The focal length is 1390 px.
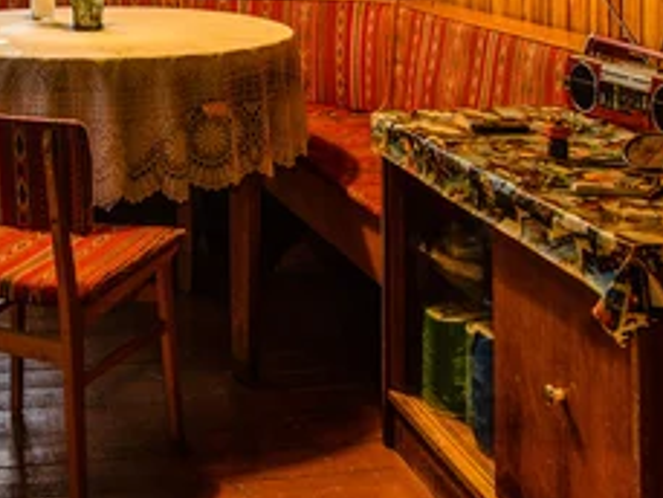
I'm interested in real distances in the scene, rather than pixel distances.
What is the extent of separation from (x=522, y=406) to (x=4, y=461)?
1167 mm

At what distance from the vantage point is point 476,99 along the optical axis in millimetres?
3681

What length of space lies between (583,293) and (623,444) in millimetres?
227

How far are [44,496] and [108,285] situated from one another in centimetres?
46

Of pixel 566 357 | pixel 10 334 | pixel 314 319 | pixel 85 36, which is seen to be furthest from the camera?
pixel 314 319

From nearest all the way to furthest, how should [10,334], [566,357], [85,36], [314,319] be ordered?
[566,357] < [10,334] < [85,36] < [314,319]

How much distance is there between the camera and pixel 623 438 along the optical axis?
2.03 metres

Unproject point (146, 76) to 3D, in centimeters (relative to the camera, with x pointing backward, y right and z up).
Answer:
(-299, -40, 38)

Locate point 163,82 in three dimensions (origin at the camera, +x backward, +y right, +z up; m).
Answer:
(-3.01, -0.37, 0.36)

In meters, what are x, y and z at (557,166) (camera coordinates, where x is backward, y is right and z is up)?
(-2.41, 0.38, 0.14)

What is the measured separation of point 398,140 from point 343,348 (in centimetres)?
114

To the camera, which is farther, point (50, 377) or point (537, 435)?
point (50, 377)

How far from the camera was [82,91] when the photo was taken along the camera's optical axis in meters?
2.97

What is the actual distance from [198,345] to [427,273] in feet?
3.09

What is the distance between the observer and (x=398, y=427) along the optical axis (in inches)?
120

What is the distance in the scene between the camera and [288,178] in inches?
162

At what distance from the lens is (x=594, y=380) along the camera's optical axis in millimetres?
2096

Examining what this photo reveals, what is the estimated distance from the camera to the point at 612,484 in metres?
2.08

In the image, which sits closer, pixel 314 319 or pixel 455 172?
pixel 455 172

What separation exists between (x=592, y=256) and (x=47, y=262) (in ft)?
3.79

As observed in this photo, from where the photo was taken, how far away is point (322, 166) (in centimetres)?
375

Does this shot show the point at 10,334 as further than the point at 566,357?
Yes

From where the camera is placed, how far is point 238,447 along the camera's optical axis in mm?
3079
